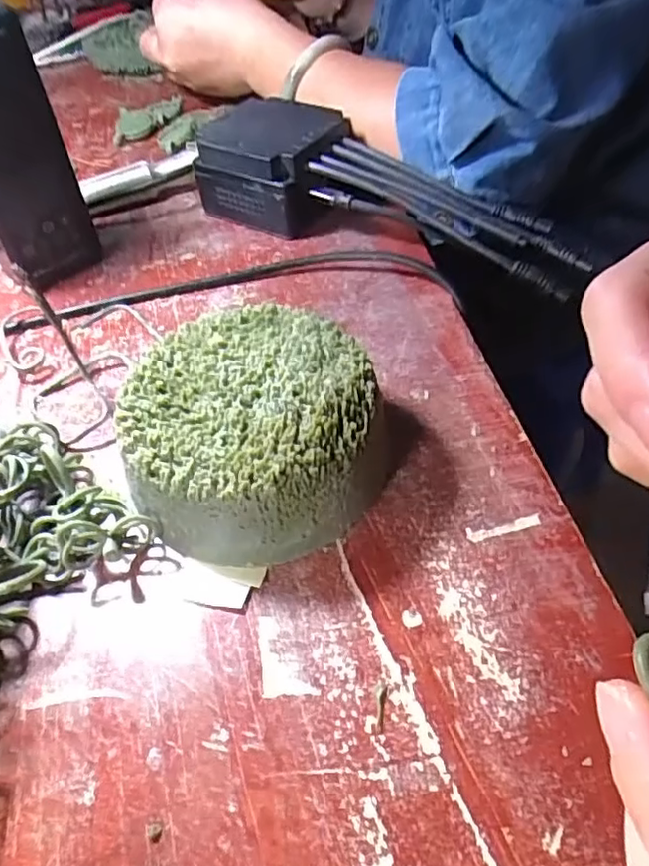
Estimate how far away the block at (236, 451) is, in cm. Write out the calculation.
Opposite edges: (117, 435), (388, 435)
Physical span ≈ 11.0 cm
Span in the image = 388 − 117 = 271 px
Focal length ≈ 600 px
Depth = focal length × physical span ÷ span in the image = 600 × 11.0 ÷ 271 = 24.4 cm
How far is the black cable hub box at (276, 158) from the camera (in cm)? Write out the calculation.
Opposite edges: (197, 134), (351, 134)
Physical span ≈ 9.7 cm
Span in the image = 351 − 197 = 154 px
Depth = focal length × physical span ÷ span in the image = 600 × 9.7 ÷ 154 = 37.8 cm
